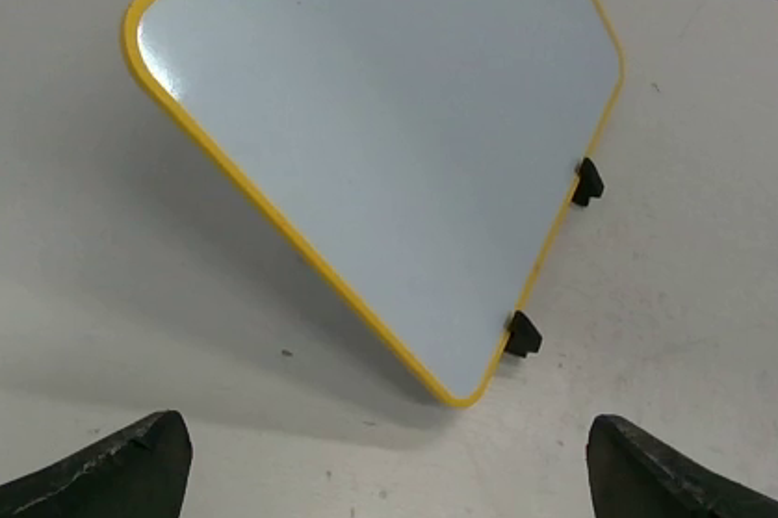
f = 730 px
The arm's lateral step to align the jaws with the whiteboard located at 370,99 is 2 centimeters to the left.
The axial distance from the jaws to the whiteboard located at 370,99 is 27 centimeters.
